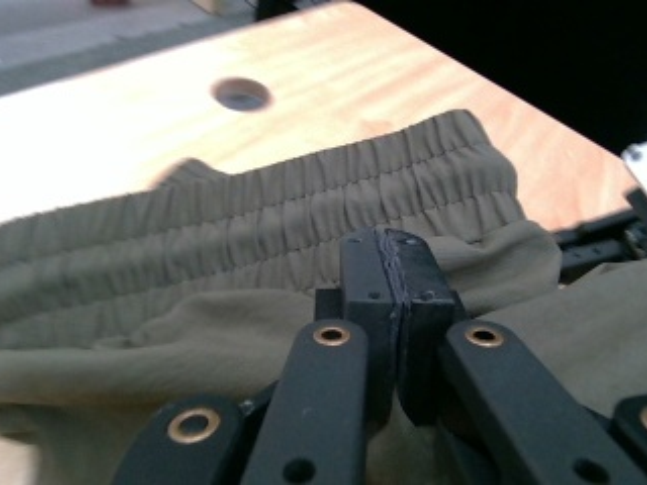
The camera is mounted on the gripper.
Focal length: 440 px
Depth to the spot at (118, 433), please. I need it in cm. 16.8 cm from the camera.
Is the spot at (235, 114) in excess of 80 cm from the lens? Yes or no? No
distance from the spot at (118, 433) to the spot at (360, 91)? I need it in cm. I'd say 34.6 cm.
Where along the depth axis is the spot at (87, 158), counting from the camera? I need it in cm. It's 30.0 cm away.
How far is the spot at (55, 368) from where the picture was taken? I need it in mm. It's roughly 158 mm from the lens.
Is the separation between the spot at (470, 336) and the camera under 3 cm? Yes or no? No
